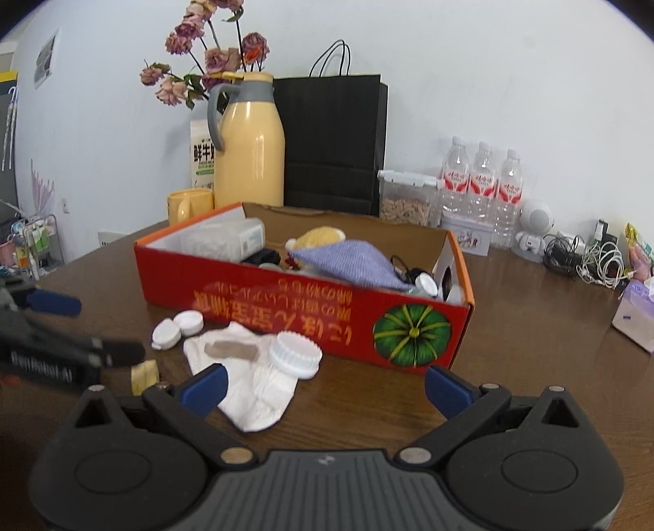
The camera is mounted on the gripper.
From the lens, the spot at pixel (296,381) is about 21.7 centimeters away.
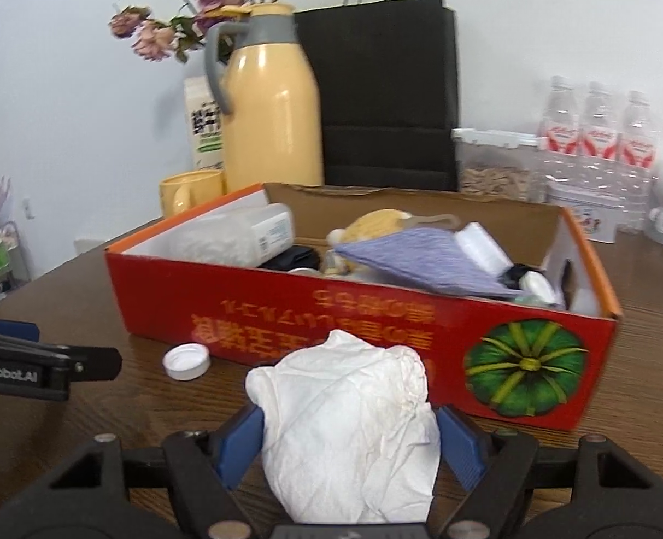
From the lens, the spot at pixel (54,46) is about 94.5 centimeters away.
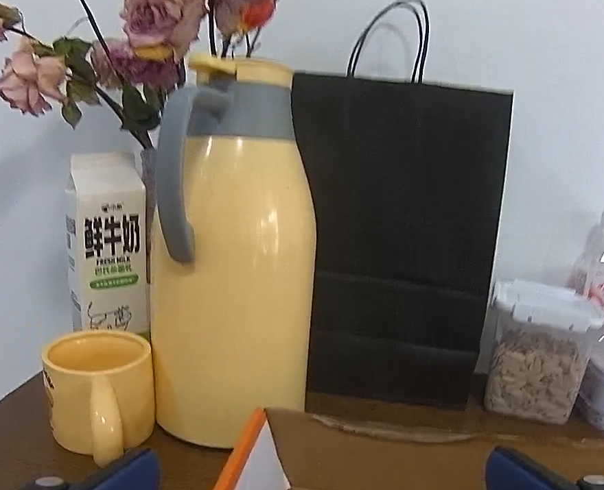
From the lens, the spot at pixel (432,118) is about 47.2 centimeters away.
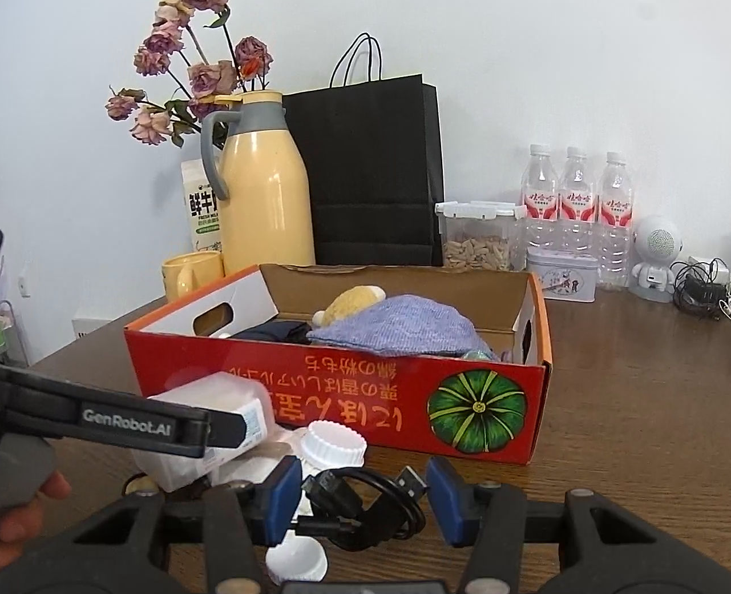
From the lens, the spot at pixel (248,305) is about 48.4 centimeters away.
